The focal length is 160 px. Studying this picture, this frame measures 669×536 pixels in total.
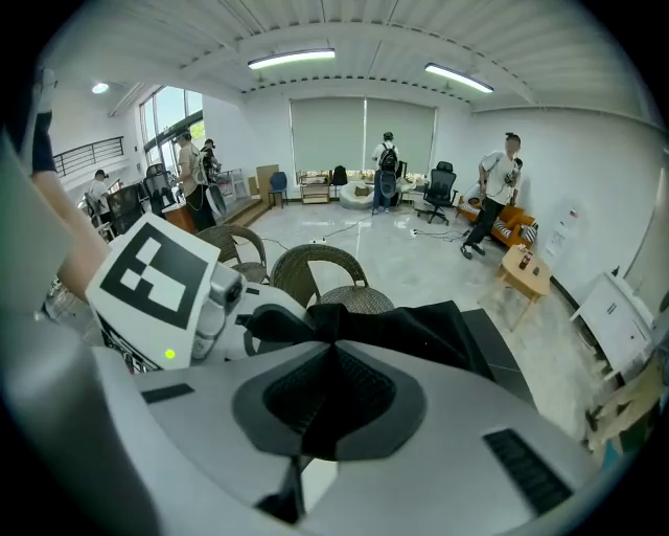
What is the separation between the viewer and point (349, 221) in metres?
2.777

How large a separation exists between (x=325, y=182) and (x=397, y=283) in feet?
10.711

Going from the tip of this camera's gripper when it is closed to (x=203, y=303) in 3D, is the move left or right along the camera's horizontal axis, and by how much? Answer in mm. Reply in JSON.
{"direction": "left", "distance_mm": 78}

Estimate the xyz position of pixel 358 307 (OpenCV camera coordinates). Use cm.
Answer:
(11.9, 22.2, 77.7)

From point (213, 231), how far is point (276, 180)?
3154mm

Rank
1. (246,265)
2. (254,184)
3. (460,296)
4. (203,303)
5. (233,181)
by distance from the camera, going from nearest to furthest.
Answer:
(203,303) → (246,265) → (460,296) → (233,181) → (254,184)

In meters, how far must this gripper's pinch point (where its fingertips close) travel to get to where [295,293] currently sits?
0.571

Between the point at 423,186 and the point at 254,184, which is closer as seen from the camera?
the point at 423,186

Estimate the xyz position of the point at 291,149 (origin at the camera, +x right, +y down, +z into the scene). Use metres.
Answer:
(-1.064, -2.800, 3.276)

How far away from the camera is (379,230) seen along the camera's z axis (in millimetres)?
2452

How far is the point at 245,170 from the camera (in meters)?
3.425

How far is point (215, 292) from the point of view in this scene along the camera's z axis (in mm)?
93

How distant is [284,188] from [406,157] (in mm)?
3161

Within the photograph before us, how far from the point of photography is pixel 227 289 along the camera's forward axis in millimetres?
99

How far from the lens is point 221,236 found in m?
0.965

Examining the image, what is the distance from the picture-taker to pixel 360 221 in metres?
2.765

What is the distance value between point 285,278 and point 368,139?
4.190 m

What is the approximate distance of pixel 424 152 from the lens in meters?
3.191

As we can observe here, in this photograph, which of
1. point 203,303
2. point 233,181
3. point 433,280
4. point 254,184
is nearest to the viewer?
point 203,303

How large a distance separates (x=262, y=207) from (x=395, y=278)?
10.670 ft

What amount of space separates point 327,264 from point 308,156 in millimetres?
3251

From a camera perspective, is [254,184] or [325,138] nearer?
[325,138]

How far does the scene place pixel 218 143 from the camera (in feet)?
9.601

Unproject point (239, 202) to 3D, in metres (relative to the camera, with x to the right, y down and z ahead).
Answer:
(-2.320, -1.494, 3.367)

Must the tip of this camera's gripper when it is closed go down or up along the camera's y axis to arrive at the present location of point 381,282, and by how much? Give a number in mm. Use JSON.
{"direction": "down", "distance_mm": 132}

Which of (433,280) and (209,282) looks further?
(433,280)

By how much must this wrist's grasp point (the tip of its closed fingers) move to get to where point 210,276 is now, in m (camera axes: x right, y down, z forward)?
(-0.079, -0.044, -0.014)
